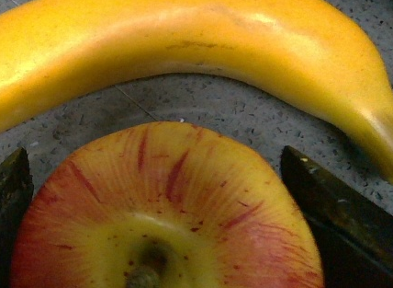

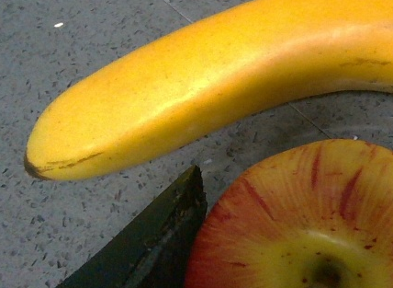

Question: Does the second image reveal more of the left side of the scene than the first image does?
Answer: yes

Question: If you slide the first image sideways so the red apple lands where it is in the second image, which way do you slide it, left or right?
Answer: right

